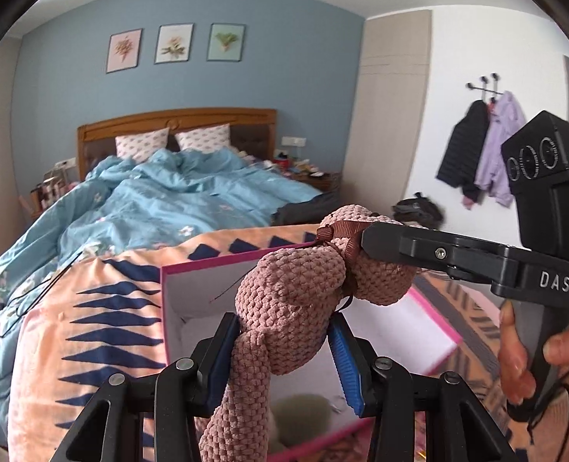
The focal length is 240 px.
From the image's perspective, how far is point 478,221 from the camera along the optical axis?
3.975ft

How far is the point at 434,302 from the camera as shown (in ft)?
1.368

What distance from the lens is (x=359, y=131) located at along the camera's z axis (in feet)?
7.249

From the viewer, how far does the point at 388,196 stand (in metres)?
1.984

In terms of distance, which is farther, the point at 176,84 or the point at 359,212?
the point at 176,84

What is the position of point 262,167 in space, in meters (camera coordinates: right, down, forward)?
(-0.154, -0.444, 1.621)

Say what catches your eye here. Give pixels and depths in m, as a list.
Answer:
- blue quilt [159,202]: 0.882 m
- orange patterned blanket [101,295]: 0.333 m

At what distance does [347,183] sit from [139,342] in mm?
2495

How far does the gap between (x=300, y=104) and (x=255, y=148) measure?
624 mm

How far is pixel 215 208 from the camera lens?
36.30 inches

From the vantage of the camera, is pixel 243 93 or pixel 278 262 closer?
pixel 278 262

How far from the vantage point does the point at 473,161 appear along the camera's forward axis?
1095 millimetres

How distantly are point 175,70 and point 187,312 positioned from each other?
2.085 metres

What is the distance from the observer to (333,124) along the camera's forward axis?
7.396ft

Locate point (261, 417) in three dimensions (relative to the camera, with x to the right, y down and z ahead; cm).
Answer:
(-0.9, 7.2, 7.2)

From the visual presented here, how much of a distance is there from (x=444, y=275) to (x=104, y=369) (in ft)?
2.345

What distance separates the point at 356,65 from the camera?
1980mm

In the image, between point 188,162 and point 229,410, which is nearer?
point 229,410
